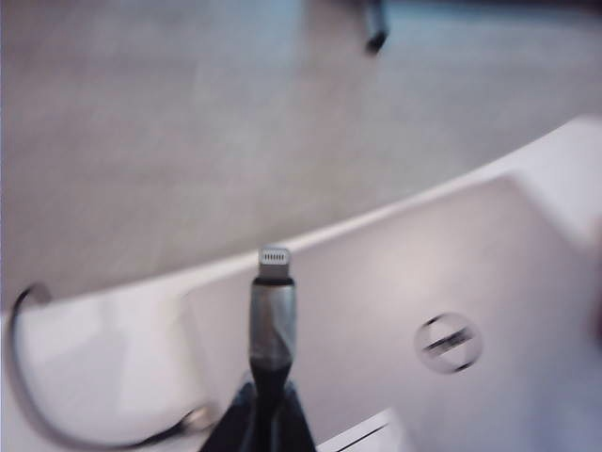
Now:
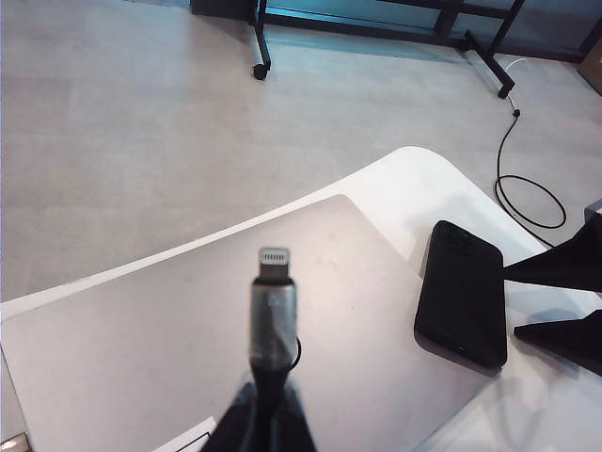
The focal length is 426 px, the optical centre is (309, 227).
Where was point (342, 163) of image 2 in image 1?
[460, 140]
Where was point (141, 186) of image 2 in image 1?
[258, 164]
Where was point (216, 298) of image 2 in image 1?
[378, 284]
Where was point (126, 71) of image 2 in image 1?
[243, 50]
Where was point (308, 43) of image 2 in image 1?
[425, 11]
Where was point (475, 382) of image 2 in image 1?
out of view
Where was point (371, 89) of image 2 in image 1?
[494, 58]
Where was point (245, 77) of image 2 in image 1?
[357, 51]
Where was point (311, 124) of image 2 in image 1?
[427, 99]
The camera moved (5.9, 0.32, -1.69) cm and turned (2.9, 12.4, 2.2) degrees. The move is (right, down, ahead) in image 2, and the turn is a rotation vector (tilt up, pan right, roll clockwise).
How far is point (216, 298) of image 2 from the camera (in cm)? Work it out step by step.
Same point in image 1: (378, 284)
Lens distortion: small
Without the rotation = (378, 284) rotated by (-2.9, -12.4, -2.2) degrees = (288, 304)
Disparity in x = 288 - 216 = 72 px
Pixels from centre = 288 - 309 = -21 px
Depth = (focal length * move right - pixels from centre * move ahead) / disparity = (426 * 5.9 - (-21) * (-1.69)) / 72 = (2513.4 - 35.49) / 72 = 2477.91 / 72 = 34.4 cm
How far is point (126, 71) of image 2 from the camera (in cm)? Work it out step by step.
Same point in image 1: (243, 50)
Lens distortion: small
Without the rotation = (243, 50) rotated by (-2.9, -12.4, -2.2) degrees = (139, 70)
Disparity in x = 139 - 126 = 13 px
Pixels from centre = 139 - 309 = -170 px
Depth = (focal length * move right - pixels from centre * move ahead) / disparity = (426 * 5.9 - (-170) * (-1.69)) / 13 = (2513.4 - 287.3) / 13 = 2226.1 / 13 = 171.2 cm
